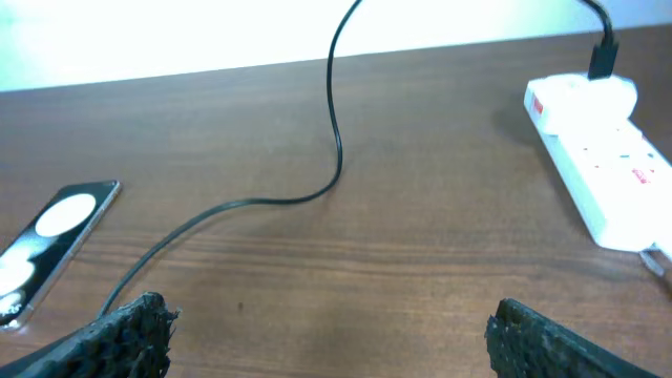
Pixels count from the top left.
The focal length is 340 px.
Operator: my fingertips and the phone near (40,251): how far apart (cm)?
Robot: I'd put it at 34.2 cm.
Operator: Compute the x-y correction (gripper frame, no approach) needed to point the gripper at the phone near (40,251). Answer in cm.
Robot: The gripper should go 26.8 cm to the left and 10.9 cm down.
